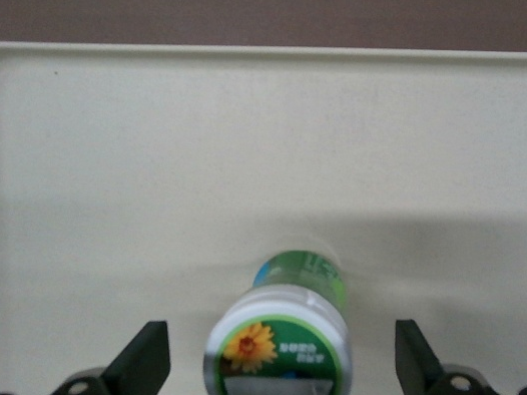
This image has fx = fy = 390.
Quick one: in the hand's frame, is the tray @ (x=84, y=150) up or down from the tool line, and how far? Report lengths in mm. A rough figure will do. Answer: Up by 67 mm.
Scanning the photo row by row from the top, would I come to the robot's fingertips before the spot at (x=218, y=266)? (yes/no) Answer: No.
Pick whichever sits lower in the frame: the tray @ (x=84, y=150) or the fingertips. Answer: The fingertips.
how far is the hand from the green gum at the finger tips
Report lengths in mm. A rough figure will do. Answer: Approximately 19 mm.
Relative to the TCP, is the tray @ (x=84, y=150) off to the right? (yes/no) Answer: No.
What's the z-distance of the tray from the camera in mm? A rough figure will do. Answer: Approximately 221 mm.
